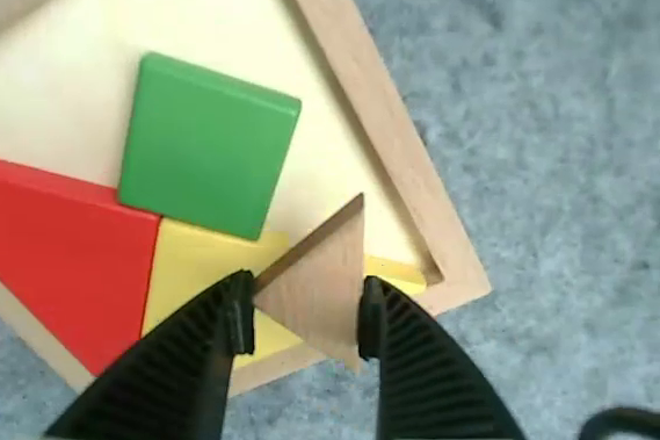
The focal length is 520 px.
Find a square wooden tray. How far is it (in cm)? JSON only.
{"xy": [382, 110], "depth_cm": 11.3}
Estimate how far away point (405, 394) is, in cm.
8.8
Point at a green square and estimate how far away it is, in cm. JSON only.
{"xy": [209, 145], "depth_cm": 11.7}
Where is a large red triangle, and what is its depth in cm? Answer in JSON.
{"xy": [46, 239], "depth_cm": 12.9}
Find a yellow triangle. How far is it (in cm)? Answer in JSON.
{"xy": [190, 279], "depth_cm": 13.3}
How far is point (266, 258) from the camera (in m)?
0.130
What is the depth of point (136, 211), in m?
0.126
